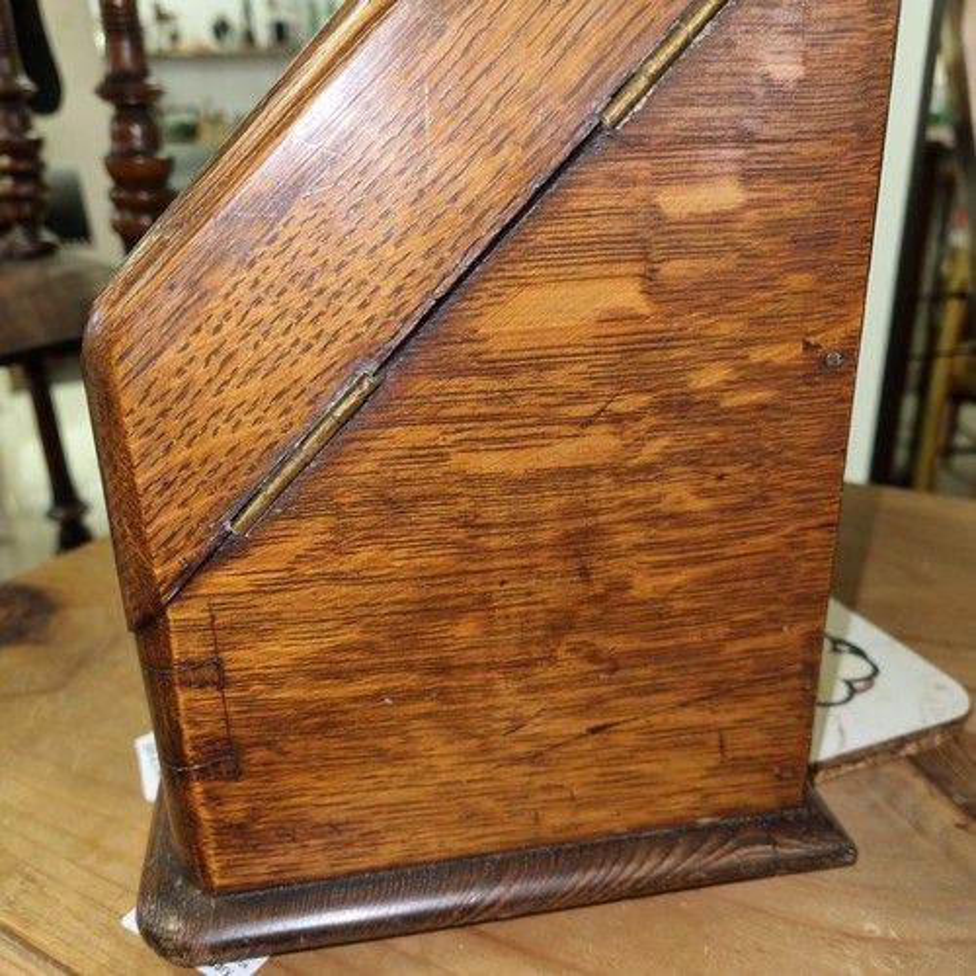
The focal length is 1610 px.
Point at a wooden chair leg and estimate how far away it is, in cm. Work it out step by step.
Position in the image: (55, 463)
Edge pixels: (34, 362), (75, 547)
Span in pixels = sqrt((75 - 34)**2 + (547 - 362)**2) = 189 px
Physical span ~ 20.0 cm
Distance from the camera = focal length * physical span / span in pixels = 1610 * 20.0 / 189 = 170.4 cm
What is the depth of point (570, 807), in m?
0.829
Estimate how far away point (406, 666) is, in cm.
78.2
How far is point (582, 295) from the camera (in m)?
0.735
